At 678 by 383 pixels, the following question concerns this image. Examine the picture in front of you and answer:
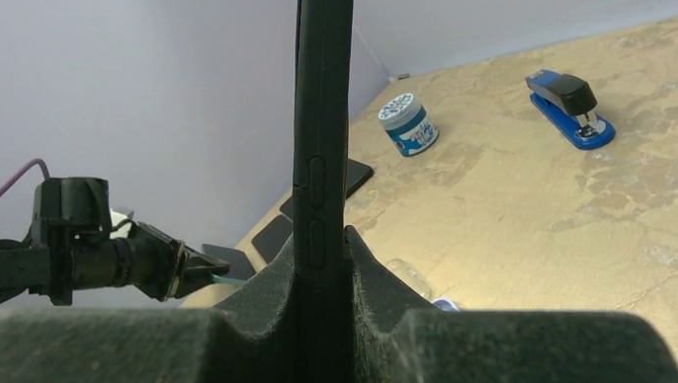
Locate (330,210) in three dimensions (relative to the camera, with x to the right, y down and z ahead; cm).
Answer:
(-0.2, 0.4, 9.7)

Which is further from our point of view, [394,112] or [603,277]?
[394,112]

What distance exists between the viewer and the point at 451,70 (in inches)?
30.68

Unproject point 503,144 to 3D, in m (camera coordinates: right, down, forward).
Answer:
(0.196, -0.056, 0.514)

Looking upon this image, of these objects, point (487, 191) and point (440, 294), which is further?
point (487, 191)

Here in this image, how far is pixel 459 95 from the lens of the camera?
68.5cm

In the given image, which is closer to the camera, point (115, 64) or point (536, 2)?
point (536, 2)

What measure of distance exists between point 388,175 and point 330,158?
21.14 inches

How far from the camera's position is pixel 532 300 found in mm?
336

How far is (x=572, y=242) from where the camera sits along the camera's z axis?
1.161 ft

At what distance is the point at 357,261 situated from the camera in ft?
0.353

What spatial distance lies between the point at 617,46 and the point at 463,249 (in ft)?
1.092

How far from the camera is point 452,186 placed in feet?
1.689

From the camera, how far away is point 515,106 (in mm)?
561

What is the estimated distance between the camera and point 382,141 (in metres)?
0.722

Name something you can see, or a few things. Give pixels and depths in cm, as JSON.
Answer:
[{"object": "black case", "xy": [326, 95], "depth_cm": 9.5}]

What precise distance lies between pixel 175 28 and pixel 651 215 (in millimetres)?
718

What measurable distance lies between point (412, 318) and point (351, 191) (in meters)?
0.614
